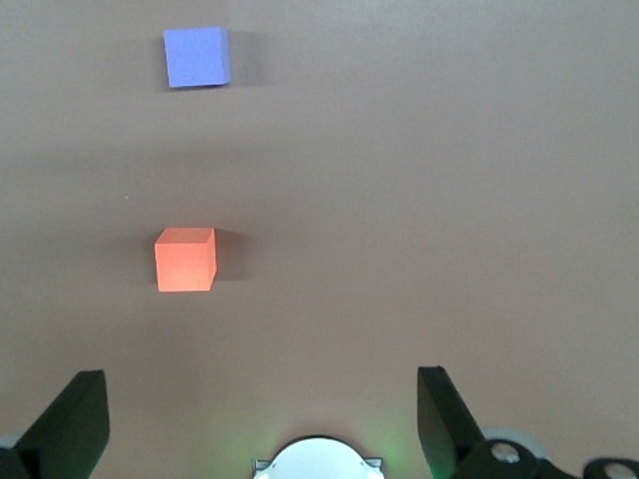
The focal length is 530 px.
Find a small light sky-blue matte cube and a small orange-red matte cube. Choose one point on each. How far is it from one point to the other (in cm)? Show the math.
Small light sky-blue matte cube: at (199, 63), depth ~ 57.2 cm
Small orange-red matte cube: at (183, 250), depth ~ 61.4 cm
Difference across the image ~ 21.0 cm
Depth difference = 61.4 - 57.2 = 4.2 cm
Straight-line distance = sqrt(difference across the image**2 + depth difference**2) = sqrt(21.0**2 + 4.2**2) = 21.4 cm
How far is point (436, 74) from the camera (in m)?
0.617
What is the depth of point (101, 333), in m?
0.706
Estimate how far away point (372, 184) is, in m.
0.650
